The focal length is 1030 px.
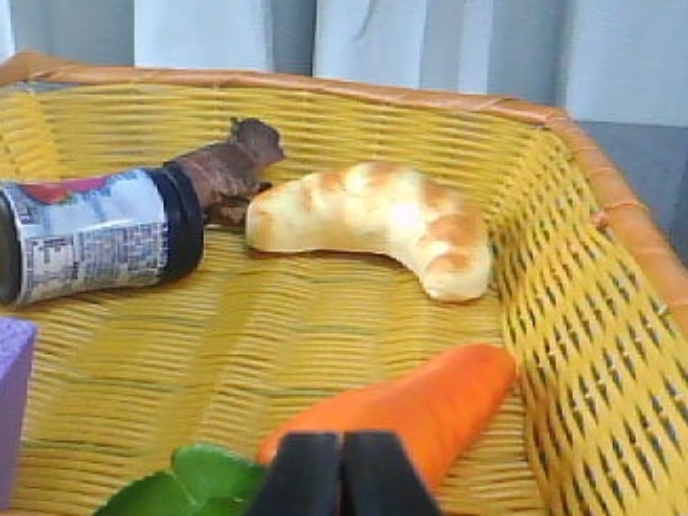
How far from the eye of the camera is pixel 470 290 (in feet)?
1.40

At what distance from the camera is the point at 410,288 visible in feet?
1.47

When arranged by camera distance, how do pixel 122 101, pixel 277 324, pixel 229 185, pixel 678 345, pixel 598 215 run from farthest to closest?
1. pixel 122 101
2. pixel 229 185
3. pixel 277 324
4. pixel 598 215
5. pixel 678 345

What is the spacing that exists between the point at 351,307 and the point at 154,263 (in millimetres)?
83

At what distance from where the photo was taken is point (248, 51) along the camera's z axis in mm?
750

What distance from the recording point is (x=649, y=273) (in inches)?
12.44

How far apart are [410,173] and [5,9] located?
16.17 inches

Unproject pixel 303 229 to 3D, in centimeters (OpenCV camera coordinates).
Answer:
(-1.8, -1.3, 46.2)

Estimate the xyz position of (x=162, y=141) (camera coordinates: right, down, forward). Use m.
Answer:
(-0.093, -0.060, 0.531)

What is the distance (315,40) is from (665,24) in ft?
0.81

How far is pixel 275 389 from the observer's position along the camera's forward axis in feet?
1.19

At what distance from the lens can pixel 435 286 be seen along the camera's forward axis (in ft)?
1.40

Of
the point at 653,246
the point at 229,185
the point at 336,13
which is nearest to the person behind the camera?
the point at 653,246

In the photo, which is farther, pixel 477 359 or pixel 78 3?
pixel 78 3

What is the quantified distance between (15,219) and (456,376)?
0.17 metres

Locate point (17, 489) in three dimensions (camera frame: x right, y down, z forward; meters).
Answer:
(-0.094, 0.067, 0.299)

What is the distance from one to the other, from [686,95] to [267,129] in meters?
0.37

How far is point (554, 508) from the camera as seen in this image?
0.975 ft

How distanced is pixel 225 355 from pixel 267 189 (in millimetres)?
123

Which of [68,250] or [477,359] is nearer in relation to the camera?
[477,359]

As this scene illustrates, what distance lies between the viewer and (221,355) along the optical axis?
15.05 inches

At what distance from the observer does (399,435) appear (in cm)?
27.9

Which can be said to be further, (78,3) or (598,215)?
(78,3)
